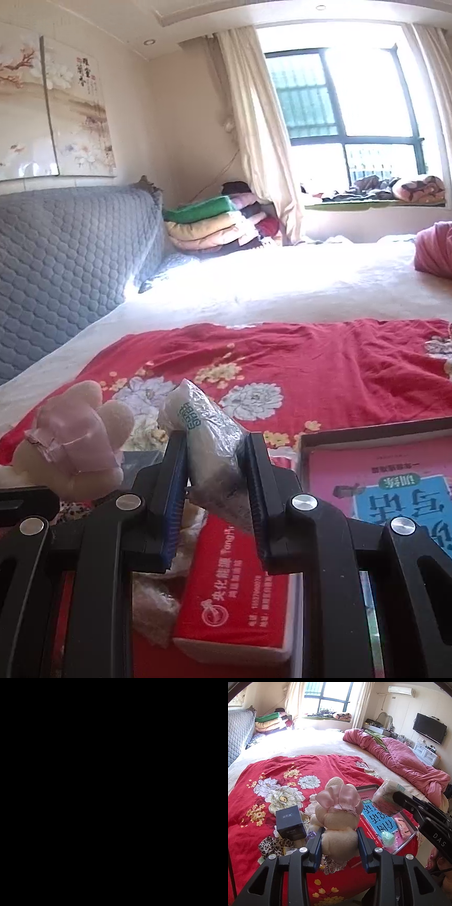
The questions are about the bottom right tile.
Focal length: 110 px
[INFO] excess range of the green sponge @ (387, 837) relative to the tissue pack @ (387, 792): 13.2 cm
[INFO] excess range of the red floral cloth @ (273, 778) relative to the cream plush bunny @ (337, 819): 35.2 cm
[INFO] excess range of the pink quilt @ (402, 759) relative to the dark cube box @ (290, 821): 51.2 cm
